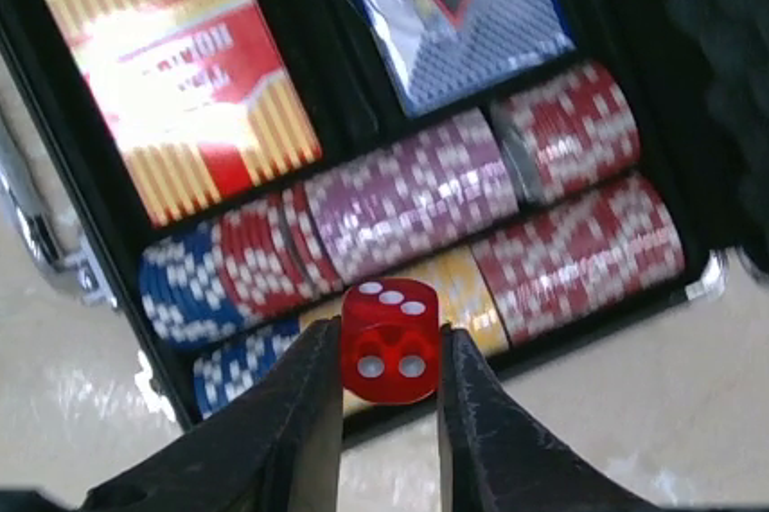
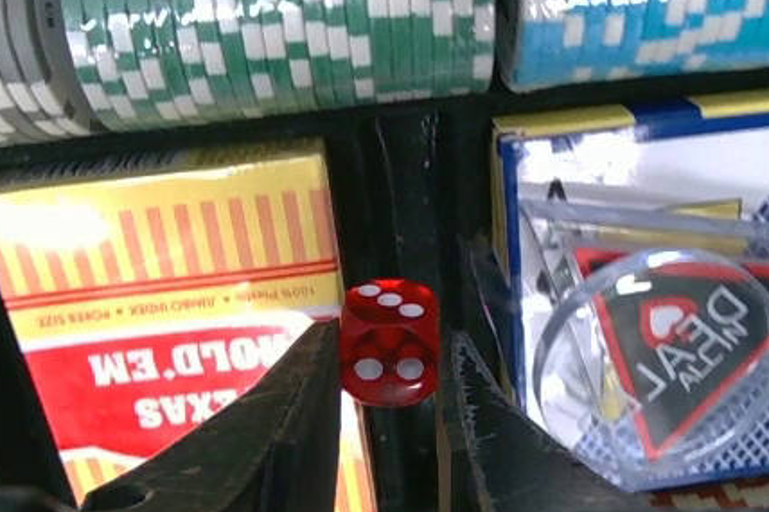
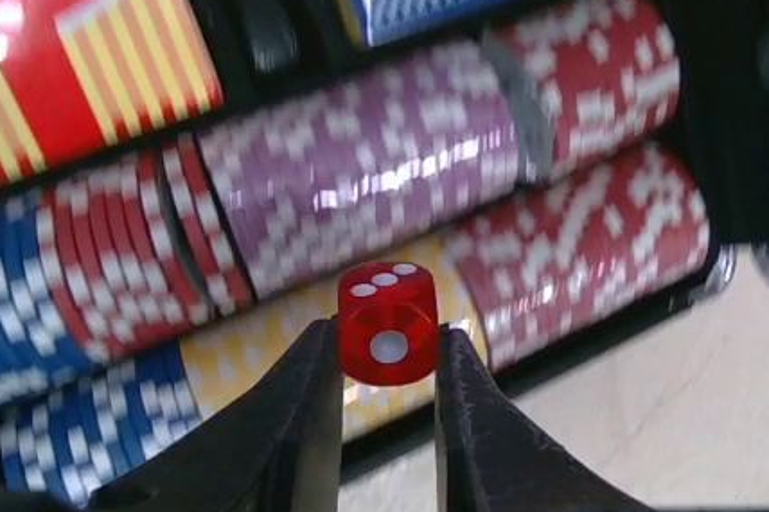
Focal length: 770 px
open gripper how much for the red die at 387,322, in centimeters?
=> 1.8
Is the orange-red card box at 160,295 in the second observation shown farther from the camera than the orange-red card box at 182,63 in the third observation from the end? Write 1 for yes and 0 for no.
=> 0
